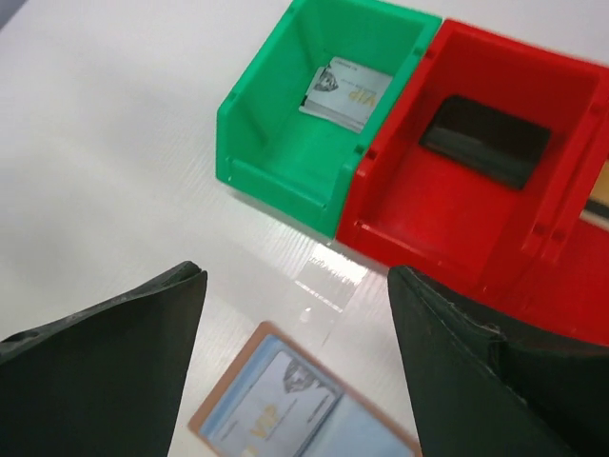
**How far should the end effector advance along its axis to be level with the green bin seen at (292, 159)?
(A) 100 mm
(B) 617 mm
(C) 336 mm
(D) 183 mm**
D

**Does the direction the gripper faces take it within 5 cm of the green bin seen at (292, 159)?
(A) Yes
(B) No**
B

